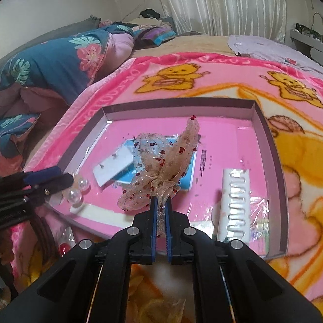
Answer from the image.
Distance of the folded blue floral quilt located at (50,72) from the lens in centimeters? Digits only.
30.7

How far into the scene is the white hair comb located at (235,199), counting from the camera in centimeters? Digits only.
11.7

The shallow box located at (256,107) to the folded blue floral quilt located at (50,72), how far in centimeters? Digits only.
52.9

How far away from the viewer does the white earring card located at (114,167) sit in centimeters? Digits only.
20.7

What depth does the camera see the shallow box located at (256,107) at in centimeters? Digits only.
19.7

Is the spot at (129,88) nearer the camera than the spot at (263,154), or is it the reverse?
spot at (263,154)

